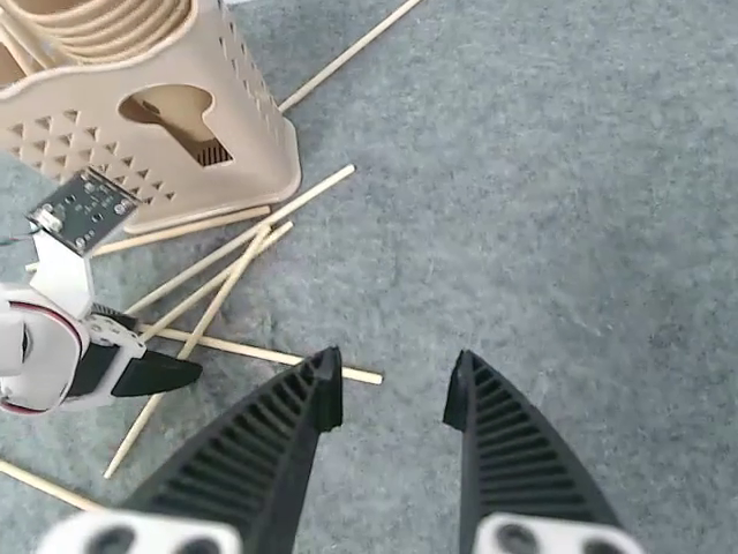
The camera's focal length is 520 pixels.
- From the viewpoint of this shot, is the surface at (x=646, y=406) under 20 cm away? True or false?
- false
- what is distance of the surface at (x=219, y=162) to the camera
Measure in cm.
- 33.4 cm
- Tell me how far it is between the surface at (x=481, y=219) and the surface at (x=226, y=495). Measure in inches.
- 11.3 in
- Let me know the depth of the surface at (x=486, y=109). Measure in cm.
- 37.3 cm
